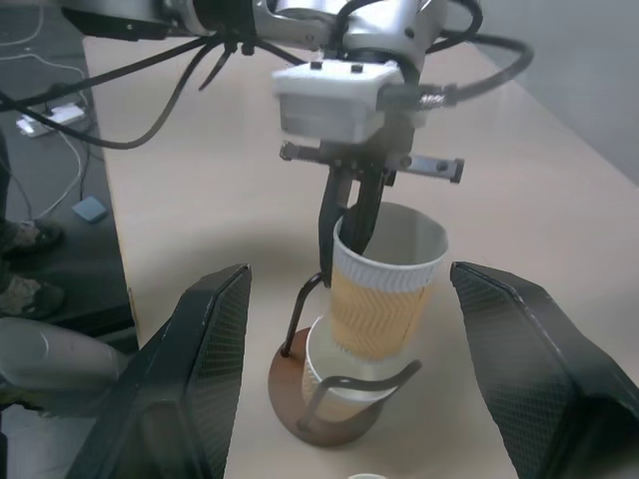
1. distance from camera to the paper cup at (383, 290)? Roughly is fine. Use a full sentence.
Looking through the camera, the paper cup at (383, 290) is about 22cm away.
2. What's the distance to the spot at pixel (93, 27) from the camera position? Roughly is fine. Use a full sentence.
The range from the camera to the spot at pixel (93, 27) is 26cm.
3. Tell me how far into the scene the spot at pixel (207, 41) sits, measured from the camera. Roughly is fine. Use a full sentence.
The distance from the camera to the spot at pixel (207, 41) is 28cm.
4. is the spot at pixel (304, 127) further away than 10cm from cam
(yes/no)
Yes
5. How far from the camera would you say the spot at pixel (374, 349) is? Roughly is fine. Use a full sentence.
The distance from the camera to the spot at pixel (374, 349) comes out to 25cm.
